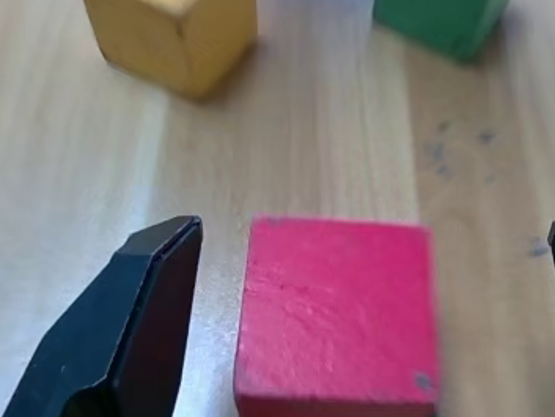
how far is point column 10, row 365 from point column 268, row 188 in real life 8.5 cm.
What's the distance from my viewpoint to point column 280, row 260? 13.6 cm.
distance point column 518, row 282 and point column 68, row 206 13.3 cm.
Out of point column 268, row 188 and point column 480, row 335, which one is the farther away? Point column 268, row 188.
